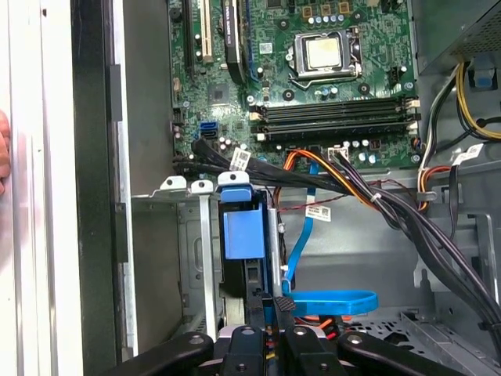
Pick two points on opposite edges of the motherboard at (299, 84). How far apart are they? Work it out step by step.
True size ~ 24.4 cm
Endpoints: (172, 84), (415, 84)
Size in pixels = 415 - 172 = 243 px
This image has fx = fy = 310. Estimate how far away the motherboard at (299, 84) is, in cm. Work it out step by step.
Distance = focal length * true size / size in pixels = 310 * 24.4 / 243 = 31.1 cm
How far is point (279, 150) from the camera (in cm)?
30.9
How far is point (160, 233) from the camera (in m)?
0.274
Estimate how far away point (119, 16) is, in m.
0.172
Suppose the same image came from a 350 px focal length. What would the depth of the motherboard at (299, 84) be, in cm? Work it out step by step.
Distance = focal length * true size / size in pixels = 350 * 24.4 / 243 = 35.1 cm
